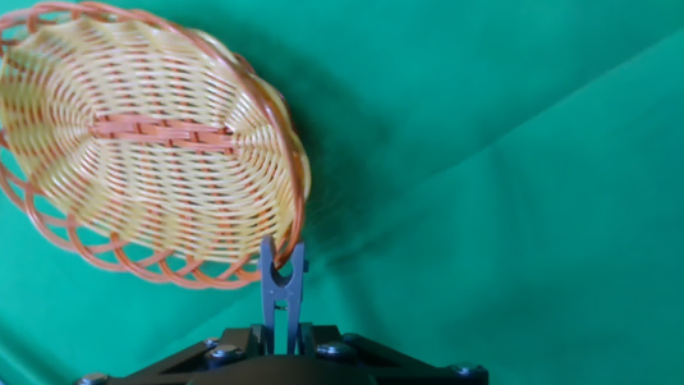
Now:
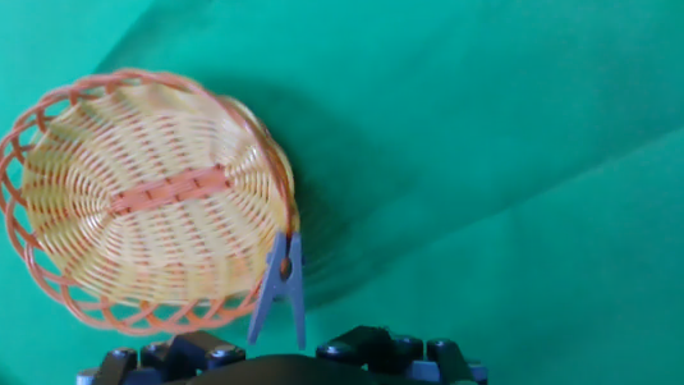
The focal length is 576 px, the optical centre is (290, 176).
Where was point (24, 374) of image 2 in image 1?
[51, 343]
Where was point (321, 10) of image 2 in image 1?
out of view
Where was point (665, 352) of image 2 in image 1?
out of view
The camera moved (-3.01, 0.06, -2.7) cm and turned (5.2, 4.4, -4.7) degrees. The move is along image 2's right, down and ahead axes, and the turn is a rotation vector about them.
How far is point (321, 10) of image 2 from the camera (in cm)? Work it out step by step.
Match in image 1: out of view, so can't triangulate
Depth by eye ≈ 27.3 cm
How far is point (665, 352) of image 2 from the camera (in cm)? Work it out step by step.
Match in image 1: out of view, so can't triangulate
Depth by eye ≈ 25.5 cm
